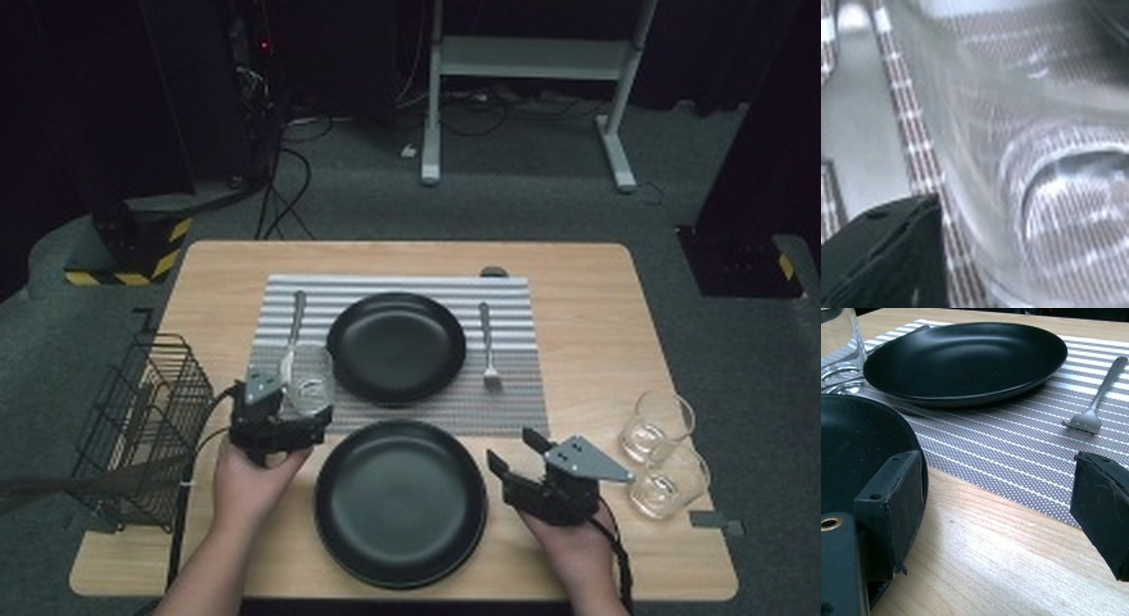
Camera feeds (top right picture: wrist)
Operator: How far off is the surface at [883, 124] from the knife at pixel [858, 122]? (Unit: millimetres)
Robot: 7 millimetres
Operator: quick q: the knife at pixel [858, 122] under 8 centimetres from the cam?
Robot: no
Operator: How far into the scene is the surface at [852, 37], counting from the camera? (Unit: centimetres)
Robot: 19.8 centimetres
